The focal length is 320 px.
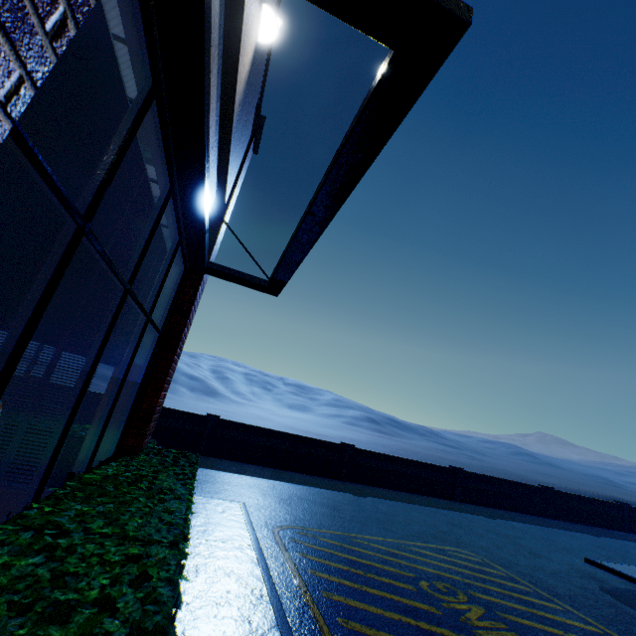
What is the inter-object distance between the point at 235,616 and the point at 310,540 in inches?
126

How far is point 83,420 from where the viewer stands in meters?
11.3

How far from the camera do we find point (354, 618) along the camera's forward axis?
3.84 meters

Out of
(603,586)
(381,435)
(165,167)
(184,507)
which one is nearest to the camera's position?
(184,507)

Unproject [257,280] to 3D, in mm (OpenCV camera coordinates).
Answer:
(-985, -611, 5211)

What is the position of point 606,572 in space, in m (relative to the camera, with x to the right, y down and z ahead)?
(7.75, 6.84, 8.54)

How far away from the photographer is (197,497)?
21.9ft

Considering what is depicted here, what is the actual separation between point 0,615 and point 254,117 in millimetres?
6552

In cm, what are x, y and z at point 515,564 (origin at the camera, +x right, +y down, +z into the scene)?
(460, 575, 741)

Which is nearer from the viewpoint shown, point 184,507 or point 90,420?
point 184,507

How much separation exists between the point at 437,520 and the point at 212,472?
7.37 m

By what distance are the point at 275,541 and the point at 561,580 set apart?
656 cm

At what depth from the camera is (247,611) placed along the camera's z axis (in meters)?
3.31

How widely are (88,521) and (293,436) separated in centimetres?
1207

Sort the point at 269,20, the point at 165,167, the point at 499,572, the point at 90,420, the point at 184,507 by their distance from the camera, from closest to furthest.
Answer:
the point at 184,507, the point at 165,167, the point at 269,20, the point at 499,572, the point at 90,420

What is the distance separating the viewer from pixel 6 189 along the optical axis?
5.07 ft

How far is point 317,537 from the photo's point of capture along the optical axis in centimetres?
630

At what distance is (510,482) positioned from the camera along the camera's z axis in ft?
54.0

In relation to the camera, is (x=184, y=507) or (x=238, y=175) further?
(x=238, y=175)

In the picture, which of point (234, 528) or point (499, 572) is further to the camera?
point (499, 572)

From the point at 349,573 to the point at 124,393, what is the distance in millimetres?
4406

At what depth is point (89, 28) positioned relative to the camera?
1737 millimetres

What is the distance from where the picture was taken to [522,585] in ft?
20.3
